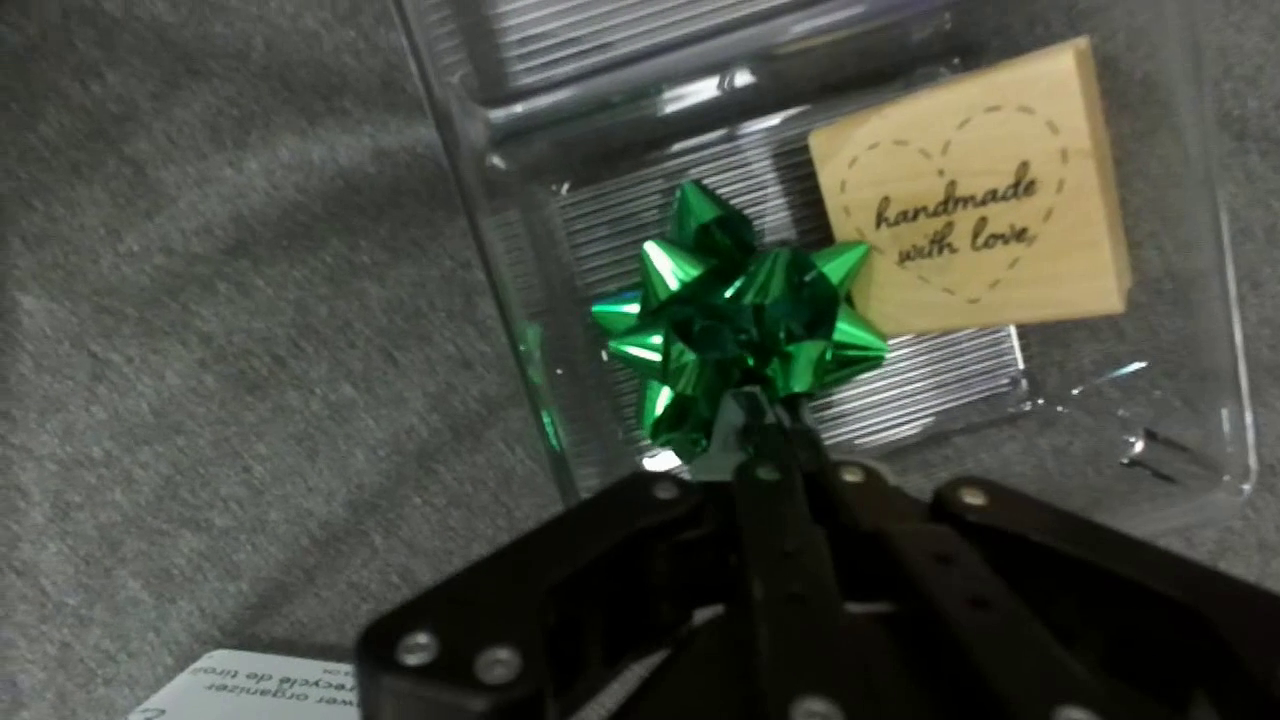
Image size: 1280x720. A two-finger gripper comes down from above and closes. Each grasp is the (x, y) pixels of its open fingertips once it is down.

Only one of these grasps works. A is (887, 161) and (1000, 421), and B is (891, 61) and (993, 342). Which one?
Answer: B

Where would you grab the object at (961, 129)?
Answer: [[933, 26], [965, 366]]

